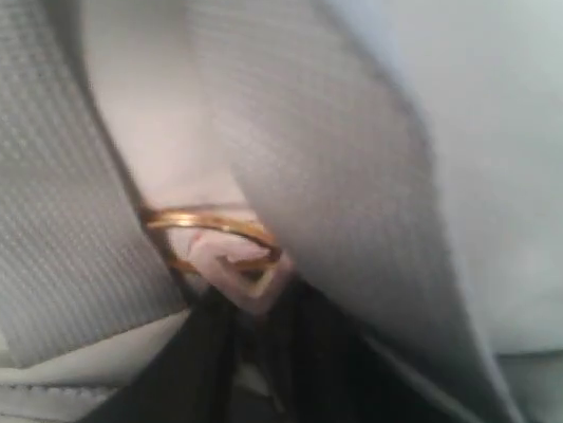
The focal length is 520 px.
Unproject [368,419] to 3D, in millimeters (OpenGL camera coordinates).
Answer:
(11, -27, -70)

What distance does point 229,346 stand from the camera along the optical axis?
0.319 feet

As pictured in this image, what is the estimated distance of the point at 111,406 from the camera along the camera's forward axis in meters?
0.071

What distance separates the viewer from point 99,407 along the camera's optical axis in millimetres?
71

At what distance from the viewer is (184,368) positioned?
0.266 ft

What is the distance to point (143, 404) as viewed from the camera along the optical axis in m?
0.071

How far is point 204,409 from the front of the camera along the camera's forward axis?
7.1 centimetres

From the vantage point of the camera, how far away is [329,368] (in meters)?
0.084

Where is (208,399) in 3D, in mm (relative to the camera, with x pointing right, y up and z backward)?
(-10, -26, -74)

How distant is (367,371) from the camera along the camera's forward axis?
3.27 inches

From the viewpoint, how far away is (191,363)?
0.272 ft

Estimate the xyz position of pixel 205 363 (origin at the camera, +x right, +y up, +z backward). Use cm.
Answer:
(-1.2, -2.4, -8.3)
